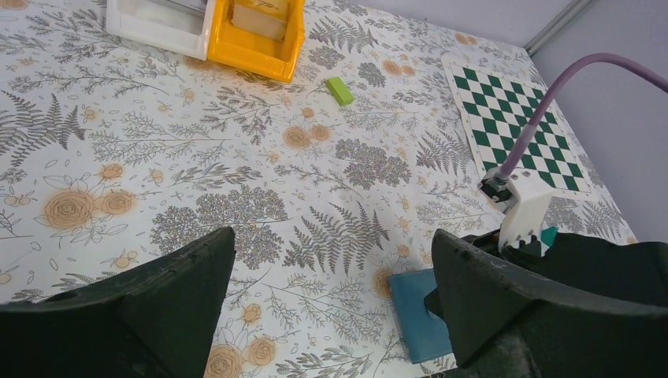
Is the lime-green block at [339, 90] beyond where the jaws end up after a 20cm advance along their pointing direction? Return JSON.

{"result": true}

